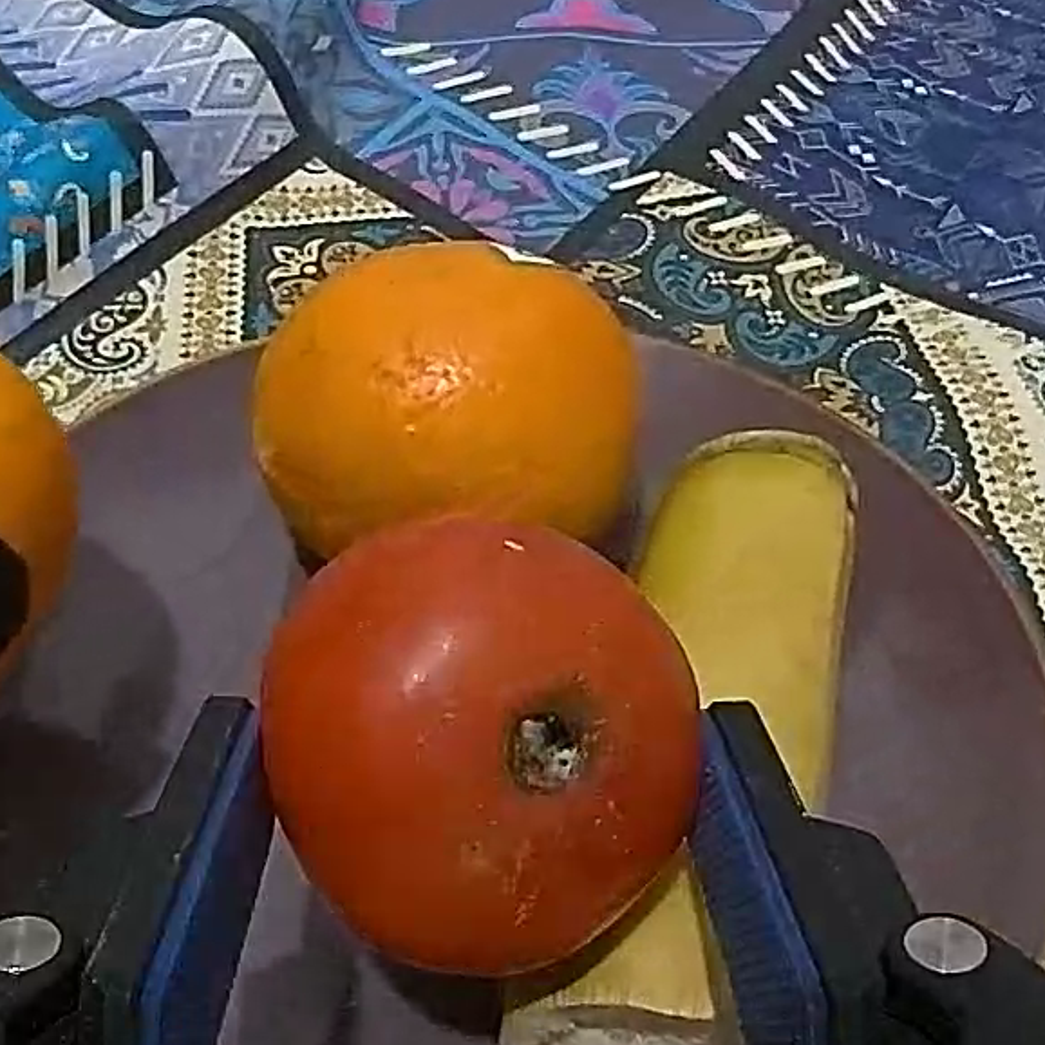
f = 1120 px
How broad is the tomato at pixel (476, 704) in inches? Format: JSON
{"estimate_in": 1.7}
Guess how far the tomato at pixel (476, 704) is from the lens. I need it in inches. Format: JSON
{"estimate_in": 4.0}
